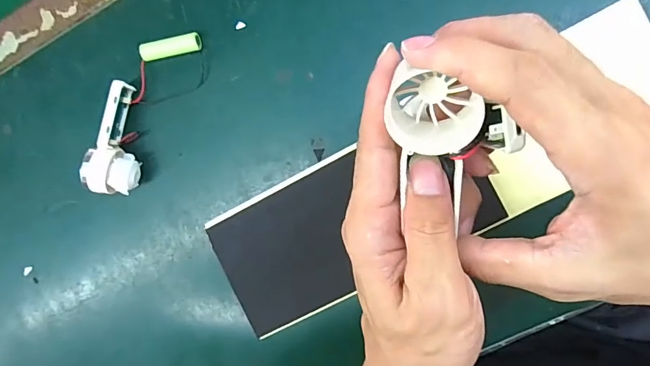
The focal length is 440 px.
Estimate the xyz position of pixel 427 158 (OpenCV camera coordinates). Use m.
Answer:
(0.047, -0.011, 0.205)

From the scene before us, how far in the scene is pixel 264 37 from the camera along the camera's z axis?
36.6 cm

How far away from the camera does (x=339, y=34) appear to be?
0.36 metres

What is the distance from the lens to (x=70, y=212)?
0.41 meters

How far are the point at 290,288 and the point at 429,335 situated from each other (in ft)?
0.61

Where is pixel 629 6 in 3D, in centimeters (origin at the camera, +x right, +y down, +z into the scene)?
(22.0, -12.7, 32.3)

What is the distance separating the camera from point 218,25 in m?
0.37

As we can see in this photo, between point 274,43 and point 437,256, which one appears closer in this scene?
point 437,256

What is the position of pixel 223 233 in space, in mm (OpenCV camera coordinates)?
(-86, 43, 377)

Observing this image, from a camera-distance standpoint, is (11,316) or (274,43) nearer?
(274,43)

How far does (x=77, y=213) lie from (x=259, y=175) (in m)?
0.18

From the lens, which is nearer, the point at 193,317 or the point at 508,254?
the point at 508,254

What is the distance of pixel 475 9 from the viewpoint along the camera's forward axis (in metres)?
0.34

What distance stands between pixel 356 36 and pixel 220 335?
10.84 inches

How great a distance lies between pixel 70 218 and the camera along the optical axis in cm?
41.0

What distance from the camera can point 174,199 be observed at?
0.39m

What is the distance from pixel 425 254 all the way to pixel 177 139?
10.38 inches

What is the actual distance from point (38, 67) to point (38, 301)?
0.722ft

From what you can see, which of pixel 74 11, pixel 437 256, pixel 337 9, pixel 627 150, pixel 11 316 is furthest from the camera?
pixel 11 316

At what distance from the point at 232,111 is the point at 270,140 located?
42 millimetres

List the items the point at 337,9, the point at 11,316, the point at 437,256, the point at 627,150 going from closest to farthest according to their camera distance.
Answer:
the point at 627,150
the point at 437,256
the point at 337,9
the point at 11,316

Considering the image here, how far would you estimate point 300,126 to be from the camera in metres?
0.37

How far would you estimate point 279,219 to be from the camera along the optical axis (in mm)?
364
